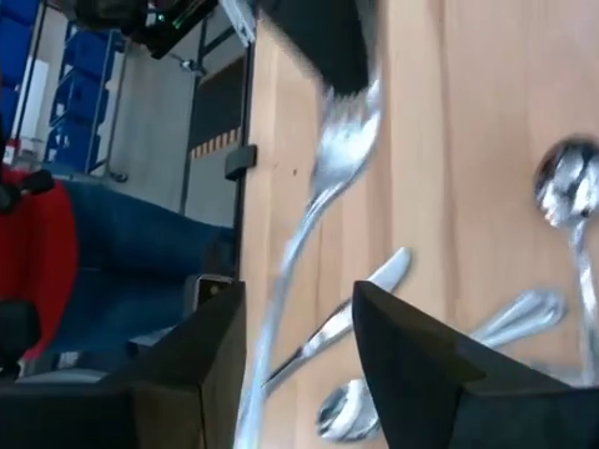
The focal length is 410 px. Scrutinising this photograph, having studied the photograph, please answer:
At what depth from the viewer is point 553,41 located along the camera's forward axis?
25.6 centimetres

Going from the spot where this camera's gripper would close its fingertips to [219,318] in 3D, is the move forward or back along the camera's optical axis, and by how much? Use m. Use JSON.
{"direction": "back", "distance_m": 0.031}

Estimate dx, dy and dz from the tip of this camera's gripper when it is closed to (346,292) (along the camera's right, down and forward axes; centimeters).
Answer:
(3.7, 3.5, 21.8)

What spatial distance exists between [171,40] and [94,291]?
1.480 feet

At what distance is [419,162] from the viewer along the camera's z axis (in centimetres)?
30.4

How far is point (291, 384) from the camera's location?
349mm

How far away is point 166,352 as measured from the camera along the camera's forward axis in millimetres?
64

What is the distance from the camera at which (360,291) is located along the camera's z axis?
0.103m

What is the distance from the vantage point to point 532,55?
26.3 cm

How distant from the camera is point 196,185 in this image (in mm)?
2205

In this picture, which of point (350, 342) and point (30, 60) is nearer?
point (350, 342)

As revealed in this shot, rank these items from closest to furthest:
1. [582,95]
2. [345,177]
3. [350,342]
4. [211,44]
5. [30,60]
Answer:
[345,177], [582,95], [350,342], [211,44], [30,60]

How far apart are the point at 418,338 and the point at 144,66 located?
359.2 cm

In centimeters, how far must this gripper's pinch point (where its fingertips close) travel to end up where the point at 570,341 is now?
18.3

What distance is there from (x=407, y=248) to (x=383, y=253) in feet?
0.065

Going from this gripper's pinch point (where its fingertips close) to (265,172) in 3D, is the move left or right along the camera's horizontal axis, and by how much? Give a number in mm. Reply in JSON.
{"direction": "left", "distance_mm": 38}

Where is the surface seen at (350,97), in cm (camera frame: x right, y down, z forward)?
(1.5, -3.9, 12.8)

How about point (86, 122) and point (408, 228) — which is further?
point (86, 122)

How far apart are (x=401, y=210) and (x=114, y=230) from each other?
1.795 ft

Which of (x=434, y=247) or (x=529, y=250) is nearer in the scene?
(x=529, y=250)

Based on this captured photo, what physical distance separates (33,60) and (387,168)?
347.4cm

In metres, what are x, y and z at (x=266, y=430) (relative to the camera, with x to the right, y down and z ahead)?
(-0.030, 0.186, 0.359)

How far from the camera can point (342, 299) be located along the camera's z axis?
329 millimetres

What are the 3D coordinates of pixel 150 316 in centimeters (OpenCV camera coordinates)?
(-28.7, 17.7, 75.1)

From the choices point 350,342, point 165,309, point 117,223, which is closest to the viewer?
point 350,342

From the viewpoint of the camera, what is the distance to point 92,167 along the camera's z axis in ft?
9.222

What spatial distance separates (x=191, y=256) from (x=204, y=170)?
4.784ft
